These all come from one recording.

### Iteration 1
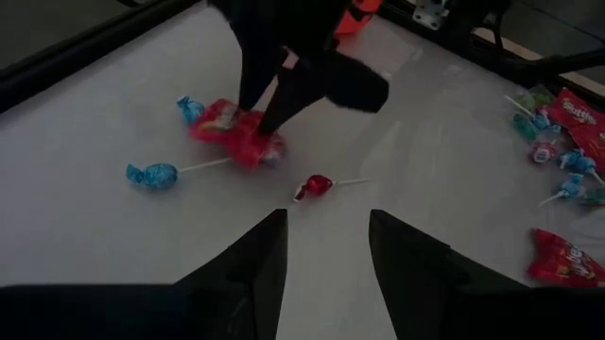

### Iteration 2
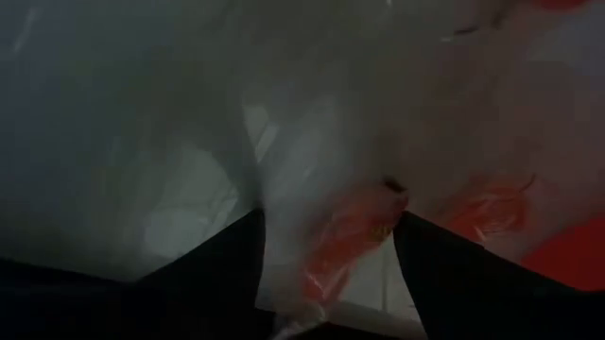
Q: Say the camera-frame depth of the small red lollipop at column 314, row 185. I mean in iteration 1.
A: 27.7 centimetres from the camera.
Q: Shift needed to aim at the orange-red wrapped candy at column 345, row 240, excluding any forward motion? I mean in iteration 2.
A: Slide 0.5 centimetres right and 0.6 centimetres down.
